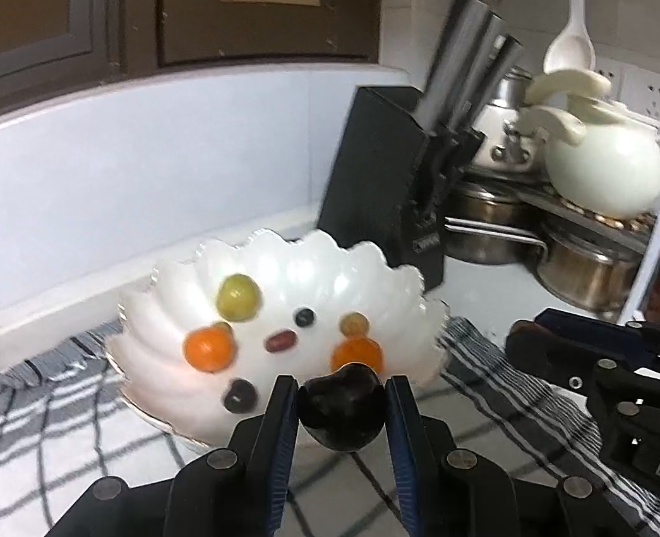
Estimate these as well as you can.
- Which of these is closer to the viewer: point 587,491 or point 31,153?
- Point 587,491
- Compute the depth of point 343,96 in camera coordinates. Roughly is fine.
- About 496 mm
- Can you tell how far point 650,151 is from the camera? Roughly is fine.
- About 305 mm
